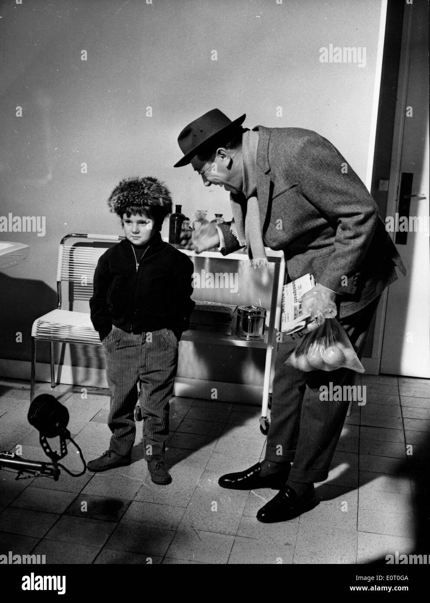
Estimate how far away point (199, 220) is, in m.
3.064
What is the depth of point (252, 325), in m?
3.203
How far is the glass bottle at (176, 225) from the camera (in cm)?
317.6
